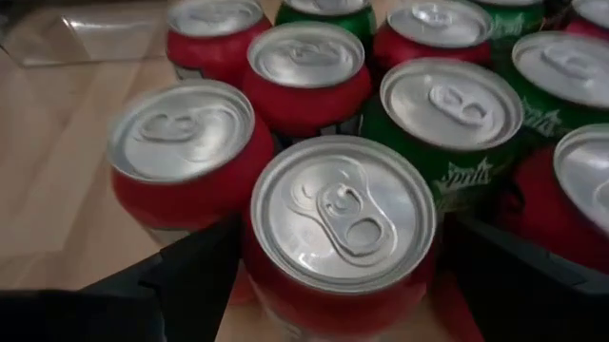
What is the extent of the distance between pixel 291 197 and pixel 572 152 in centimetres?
9.5

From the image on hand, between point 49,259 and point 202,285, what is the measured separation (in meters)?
0.206

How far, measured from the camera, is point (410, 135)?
11.0cm

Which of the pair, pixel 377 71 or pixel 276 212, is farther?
pixel 377 71

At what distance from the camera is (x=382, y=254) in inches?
3.20

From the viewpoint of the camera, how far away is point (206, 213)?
10.6 centimetres

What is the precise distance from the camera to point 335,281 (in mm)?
78

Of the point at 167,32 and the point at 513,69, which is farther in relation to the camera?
the point at 167,32

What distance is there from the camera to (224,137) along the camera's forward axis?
4.38 inches

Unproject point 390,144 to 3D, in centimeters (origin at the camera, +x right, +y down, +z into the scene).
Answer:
(3.1, -1.0, 11.6)

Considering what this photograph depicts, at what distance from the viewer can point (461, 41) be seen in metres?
0.149

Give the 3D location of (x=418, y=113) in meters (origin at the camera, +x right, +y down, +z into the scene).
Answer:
(0.041, -0.022, 0.116)

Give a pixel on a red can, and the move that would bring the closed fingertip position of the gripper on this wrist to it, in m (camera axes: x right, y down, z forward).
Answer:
(340, 223), offset (-0.002, -0.004, -0.022)

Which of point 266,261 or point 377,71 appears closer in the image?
point 266,261

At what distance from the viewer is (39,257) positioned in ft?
0.699

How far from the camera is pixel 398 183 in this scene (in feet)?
0.312

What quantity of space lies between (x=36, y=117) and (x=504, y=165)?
395mm

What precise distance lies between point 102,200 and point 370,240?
0.781ft
